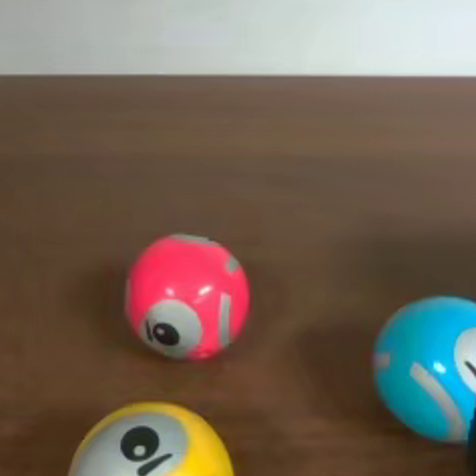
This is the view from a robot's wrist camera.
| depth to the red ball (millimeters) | 290 |
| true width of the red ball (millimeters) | 55 |
